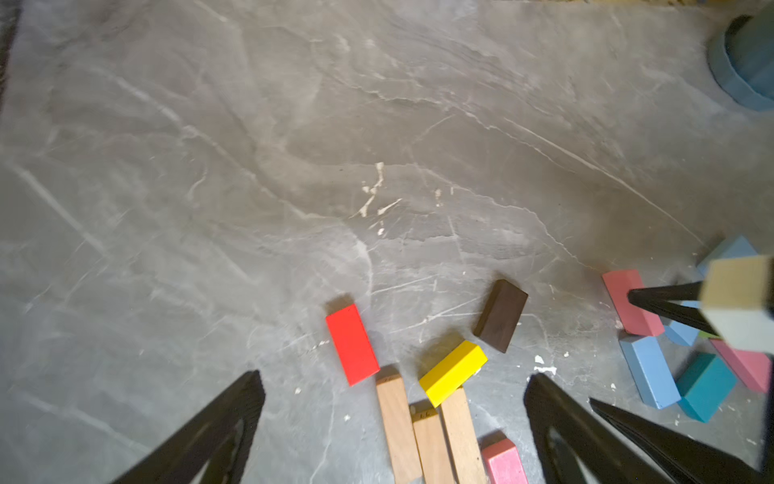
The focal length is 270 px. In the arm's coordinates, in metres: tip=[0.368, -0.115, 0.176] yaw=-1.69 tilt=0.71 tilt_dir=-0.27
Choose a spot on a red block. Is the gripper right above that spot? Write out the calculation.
Red block: at (345, 325)
Where the gripper would land: (368, 336)
Gap right in the picture ~ -0.021 m
Gap up in the picture ~ 0.010 m
Picture right, in the arm's axes = (cos(yaw), sin(yaw)) = (cos(-1.69), sin(-1.69)) = (-0.119, -0.993)
Picture up, in the arm's axes = (-sin(yaw), cos(yaw)) = (0.993, -0.119)
Move = gap right * picture right + gap up * picture up = -0.021 * (-0.119, -0.993) + 0.010 * (0.993, -0.119) = (0.012, 0.020) m
Target = tip + move = (0.368, -0.115) + (0.012, 0.020) = (0.380, -0.095) m
Distance to move = sqrt(0.012**2 + 0.020**2) = 0.023 m
Lined up (within 0.02 m)? 0.023 >= 0.02, so no
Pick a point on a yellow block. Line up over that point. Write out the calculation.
Yellow block: at (444, 378)
Where the gripper would land: (368, 336)
Gap right in the picture ~ 0.065 m
Gap up in the picture ~ -0.032 m
Picture right, in the arm's axes = (cos(yaw), sin(yaw)) = (cos(-1.69), sin(-1.69)) = (-0.119, -0.993)
Picture up, in the arm's axes = (-sin(yaw), cos(yaw)) = (0.993, -0.119)
Move = gap right * picture right + gap up * picture up = 0.065 * (-0.119, -0.993) + (-0.032) * (0.993, -0.119) = (-0.040, -0.061) m
Target = tip + move = (0.368, -0.115) + (-0.040, -0.061) = (0.328, -0.176) m
Distance to move = sqrt((-0.040)**2 + (-0.061)**2) = 0.073 m
Lined up to begin with (within 0.02 m)? 0.073 >= 0.02, so no
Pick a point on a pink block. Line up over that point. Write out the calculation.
Pink block: at (641, 323)
Where the gripper would land: (368, 336)
Gap right in the picture ~ 0.269 m
Gap up in the picture ~ 0.006 m
Picture right, in the arm's axes = (cos(yaw), sin(yaw)) = (cos(-1.69), sin(-1.69)) = (-0.119, -0.993)
Picture up, in the arm's axes = (-sin(yaw), cos(yaw)) = (0.993, -0.119)
Move = gap right * picture right + gap up * picture up = 0.269 * (-0.119, -0.993) + 0.006 * (0.993, -0.119) = (-0.026, -0.268) m
Target = tip + move = (0.368, -0.115) + (-0.026, -0.268) = (0.342, -0.383) m
Distance to move = sqrt((-0.026)**2 + (-0.268)**2) = 0.269 m
Lined up to begin with (within 0.02 m)? 0.269 >= 0.02, so no
